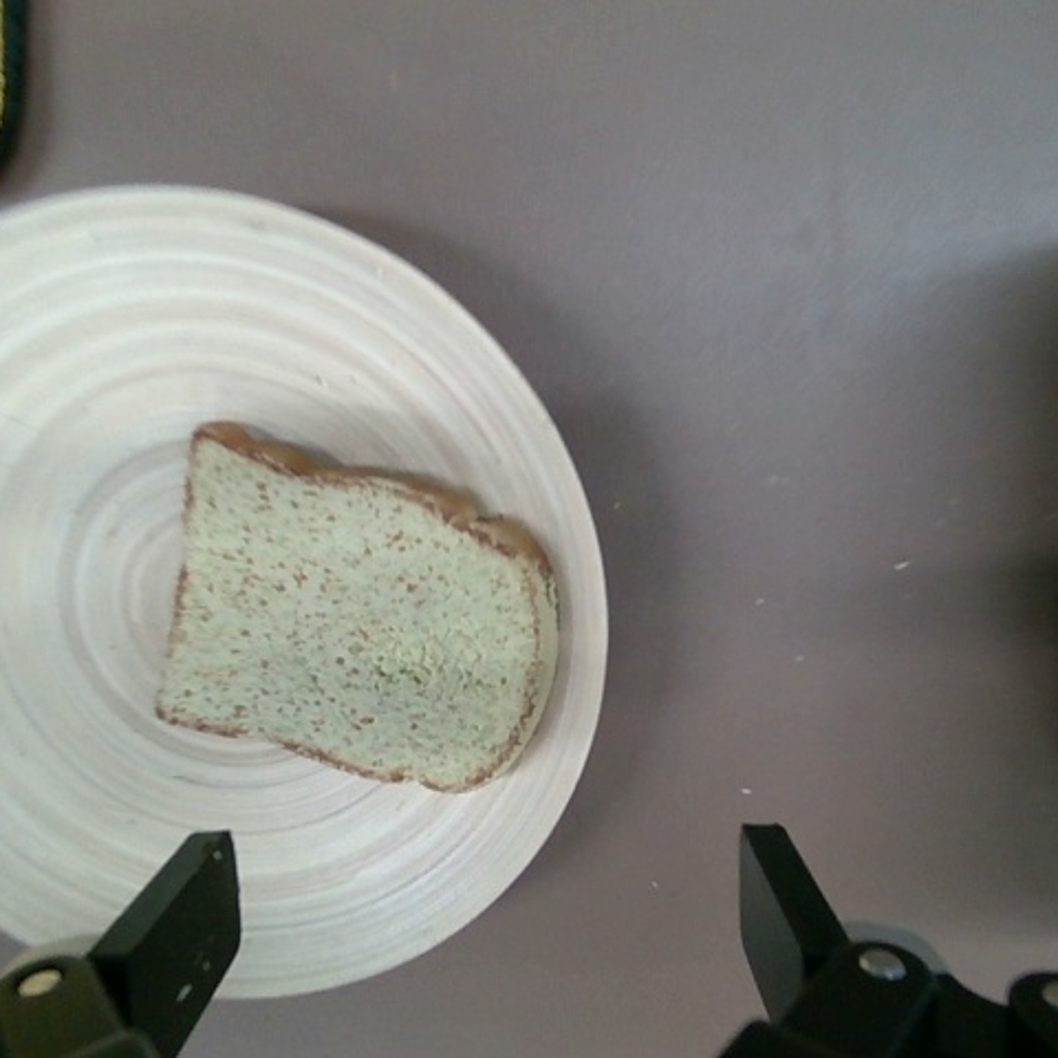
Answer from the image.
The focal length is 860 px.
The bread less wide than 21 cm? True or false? True
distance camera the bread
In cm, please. Approximately 30.8 cm
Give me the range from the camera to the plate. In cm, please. Approximately 31.4 cm
